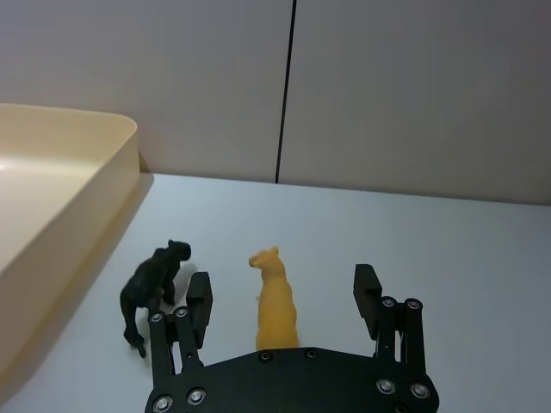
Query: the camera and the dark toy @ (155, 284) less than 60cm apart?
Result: Yes.
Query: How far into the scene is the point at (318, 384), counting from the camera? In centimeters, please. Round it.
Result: The depth is 10cm.
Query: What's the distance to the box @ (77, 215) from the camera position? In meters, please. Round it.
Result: Estimated at 0.29m.
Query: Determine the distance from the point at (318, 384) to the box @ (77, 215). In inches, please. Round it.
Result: Around 10in.
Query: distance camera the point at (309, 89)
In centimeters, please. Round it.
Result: It's roughly 44cm from the lens.
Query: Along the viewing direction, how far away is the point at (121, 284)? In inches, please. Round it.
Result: I'd say 12in.
